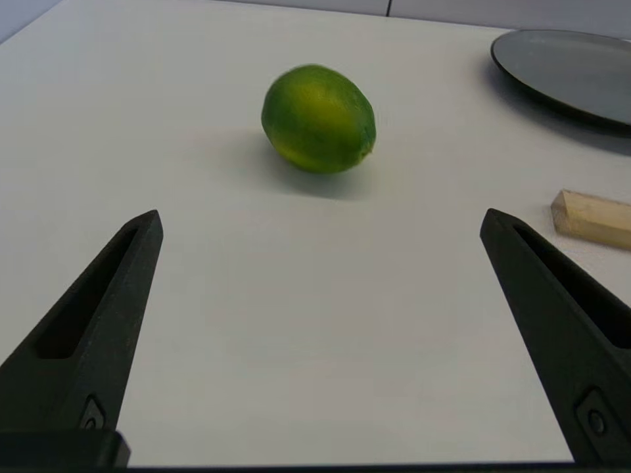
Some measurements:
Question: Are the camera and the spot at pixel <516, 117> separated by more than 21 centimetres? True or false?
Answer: True

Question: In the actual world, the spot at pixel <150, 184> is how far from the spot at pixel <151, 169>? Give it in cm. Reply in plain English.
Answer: They're about 1.7 centimetres apart.

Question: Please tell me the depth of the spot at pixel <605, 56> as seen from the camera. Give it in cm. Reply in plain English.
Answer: It's 49.7 centimetres away.

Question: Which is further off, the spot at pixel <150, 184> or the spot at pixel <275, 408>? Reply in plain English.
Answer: The spot at pixel <150, 184>, by depth.

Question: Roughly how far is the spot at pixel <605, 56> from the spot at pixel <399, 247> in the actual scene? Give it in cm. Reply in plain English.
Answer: Just about 42.1 centimetres.

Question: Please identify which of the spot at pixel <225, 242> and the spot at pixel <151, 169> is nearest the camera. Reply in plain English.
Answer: The spot at pixel <225, 242> is closer.

